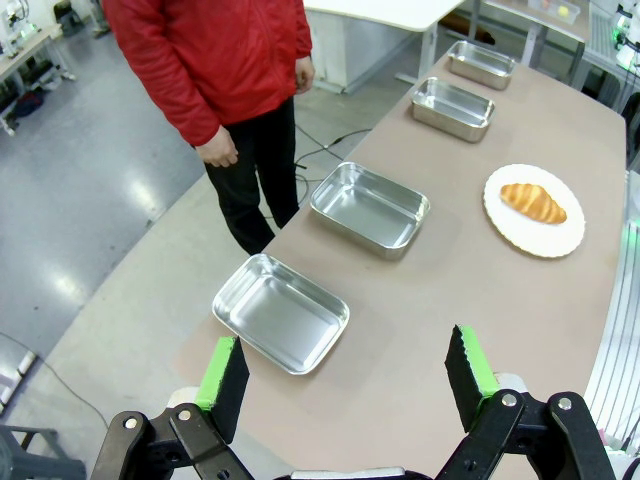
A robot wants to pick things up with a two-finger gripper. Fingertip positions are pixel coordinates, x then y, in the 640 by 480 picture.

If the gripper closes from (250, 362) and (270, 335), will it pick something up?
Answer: Yes

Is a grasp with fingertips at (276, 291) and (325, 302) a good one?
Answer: No

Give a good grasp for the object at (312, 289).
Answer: [[282, 314], [318, 279]]

